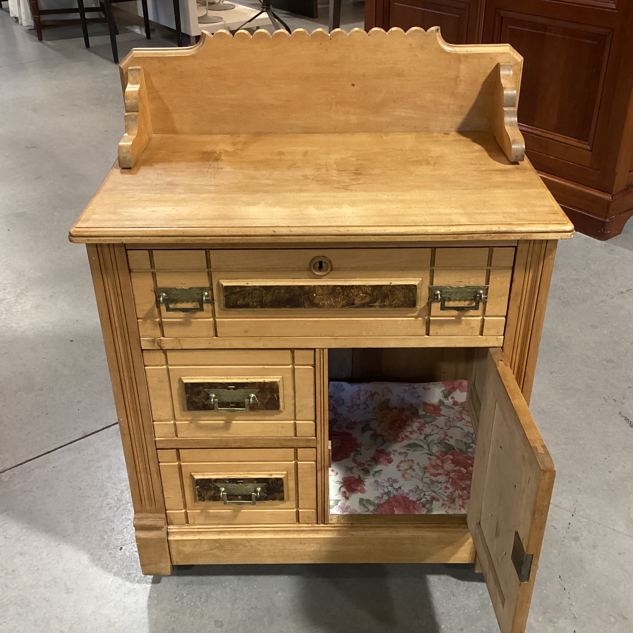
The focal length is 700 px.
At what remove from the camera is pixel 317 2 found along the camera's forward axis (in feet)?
24.3

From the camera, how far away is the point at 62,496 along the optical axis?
181 centimetres

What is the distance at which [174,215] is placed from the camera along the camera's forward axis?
1.18m

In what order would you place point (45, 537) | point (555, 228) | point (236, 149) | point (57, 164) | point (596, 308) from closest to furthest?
point (555, 228), point (236, 149), point (45, 537), point (596, 308), point (57, 164)

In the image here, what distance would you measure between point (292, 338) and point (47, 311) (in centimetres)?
161

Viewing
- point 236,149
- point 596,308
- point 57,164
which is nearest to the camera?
point 236,149

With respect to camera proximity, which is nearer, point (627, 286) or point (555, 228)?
point (555, 228)

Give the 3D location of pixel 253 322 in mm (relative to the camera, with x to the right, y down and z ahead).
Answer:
(-114, 11, 1257)

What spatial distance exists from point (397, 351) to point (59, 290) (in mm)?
1423

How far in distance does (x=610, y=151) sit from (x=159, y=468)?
2209mm

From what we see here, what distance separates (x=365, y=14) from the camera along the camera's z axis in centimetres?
370

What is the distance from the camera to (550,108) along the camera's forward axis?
2.91m

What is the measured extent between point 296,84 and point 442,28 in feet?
7.32

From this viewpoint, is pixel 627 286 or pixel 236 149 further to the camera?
pixel 627 286

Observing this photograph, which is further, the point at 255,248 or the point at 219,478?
the point at 219,478

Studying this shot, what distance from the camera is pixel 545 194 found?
1.24m

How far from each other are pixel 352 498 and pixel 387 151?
798 millimetres

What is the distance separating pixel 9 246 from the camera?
118 inches

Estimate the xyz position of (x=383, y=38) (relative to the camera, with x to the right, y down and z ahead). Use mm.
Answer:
(136, -563, 1407)

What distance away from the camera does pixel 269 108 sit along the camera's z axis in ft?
4.83

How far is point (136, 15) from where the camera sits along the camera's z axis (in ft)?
24.1

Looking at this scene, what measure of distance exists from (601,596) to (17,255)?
2.50m

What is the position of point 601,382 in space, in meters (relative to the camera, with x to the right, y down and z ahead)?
(0.88, 0.20, 2.15)
